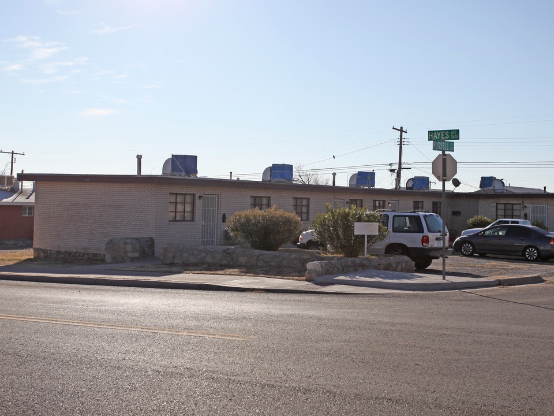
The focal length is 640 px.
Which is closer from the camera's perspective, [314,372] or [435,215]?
[314,372]

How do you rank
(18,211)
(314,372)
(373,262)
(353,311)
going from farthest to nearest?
(18,211)
(373,262)
(353,311)
(314,372)

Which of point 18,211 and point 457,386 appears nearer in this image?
point 457,386

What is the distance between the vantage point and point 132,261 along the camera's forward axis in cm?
2028

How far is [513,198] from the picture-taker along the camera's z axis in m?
35.1

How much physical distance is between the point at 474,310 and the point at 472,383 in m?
5.05

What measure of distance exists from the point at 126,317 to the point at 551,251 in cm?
1909

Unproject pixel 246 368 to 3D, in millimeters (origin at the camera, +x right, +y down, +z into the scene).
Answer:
(-315, 1646, 6562)

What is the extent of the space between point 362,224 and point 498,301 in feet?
18.0

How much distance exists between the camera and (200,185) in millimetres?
23156

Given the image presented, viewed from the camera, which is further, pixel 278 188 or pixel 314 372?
pixel 278 188

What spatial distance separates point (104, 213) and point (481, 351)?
57.4 feet

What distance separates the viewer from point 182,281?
15091 millimetres

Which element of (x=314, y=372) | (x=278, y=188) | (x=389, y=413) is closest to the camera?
(x=389, y=413)

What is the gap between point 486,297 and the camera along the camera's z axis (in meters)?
12.7

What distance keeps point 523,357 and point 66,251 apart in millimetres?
19281

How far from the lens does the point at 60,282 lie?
16.0 metres

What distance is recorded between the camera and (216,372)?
6.39 metres

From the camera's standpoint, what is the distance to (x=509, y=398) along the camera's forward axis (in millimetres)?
5501

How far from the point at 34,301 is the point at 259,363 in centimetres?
635

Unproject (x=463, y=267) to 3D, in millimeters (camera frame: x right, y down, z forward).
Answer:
(6038, 1915, 20276)

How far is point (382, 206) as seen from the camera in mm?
33429

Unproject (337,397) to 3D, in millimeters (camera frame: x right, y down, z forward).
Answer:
(534, 1660, 5545)
